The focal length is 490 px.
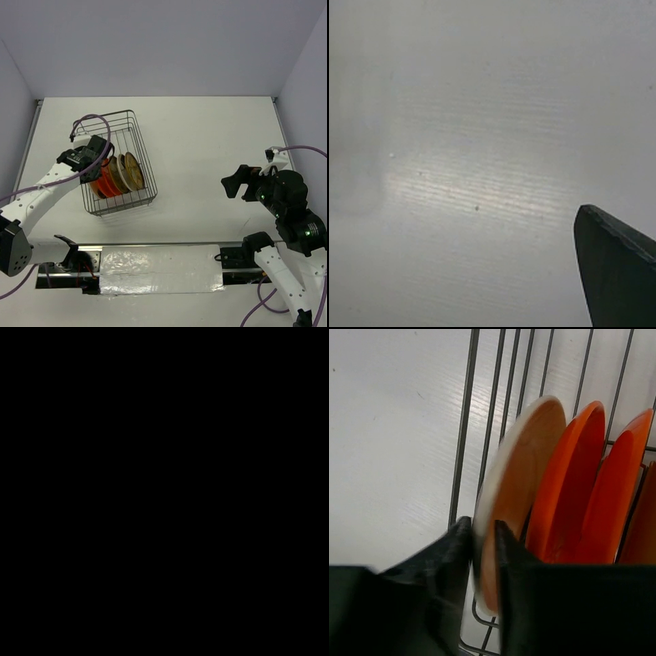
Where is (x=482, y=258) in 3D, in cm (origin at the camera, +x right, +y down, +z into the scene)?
(-0.9, 7.5, 38.5)

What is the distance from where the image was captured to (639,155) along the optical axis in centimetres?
36.4

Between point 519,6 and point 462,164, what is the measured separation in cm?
14.4

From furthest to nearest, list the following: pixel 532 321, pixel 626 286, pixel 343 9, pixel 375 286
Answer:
pixel 343 9 > pixel 375 286 > pixel 532 321 > pixel 626 286

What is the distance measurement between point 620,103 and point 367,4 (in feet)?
0.86

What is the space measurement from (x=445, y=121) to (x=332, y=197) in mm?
127

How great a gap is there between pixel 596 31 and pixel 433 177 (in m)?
0.18

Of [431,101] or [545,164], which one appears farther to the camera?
[431,101]

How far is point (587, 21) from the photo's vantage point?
0.40 meters

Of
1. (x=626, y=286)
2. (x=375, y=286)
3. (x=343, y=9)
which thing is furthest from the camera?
(x=343, y=9)

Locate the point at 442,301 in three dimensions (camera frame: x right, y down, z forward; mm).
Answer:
(-41, 111, 387)

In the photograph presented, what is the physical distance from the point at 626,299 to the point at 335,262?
36.2cm

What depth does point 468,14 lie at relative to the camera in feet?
1.40

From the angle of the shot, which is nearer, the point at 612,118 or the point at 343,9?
the point at 612,118

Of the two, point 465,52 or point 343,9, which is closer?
point 465,52

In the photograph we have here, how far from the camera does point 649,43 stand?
37.8 centimetres

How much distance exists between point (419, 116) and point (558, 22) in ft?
0.47

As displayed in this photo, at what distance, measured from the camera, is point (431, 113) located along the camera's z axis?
42.1 cm

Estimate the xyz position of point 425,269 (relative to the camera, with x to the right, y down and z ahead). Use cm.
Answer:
(-5.7, 8.8, 39.7)

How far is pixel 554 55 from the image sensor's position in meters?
0.40

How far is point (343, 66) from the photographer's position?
45.7 centimetres

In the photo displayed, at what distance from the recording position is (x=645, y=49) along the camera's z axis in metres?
0.38

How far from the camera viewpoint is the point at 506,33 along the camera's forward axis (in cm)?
41.4
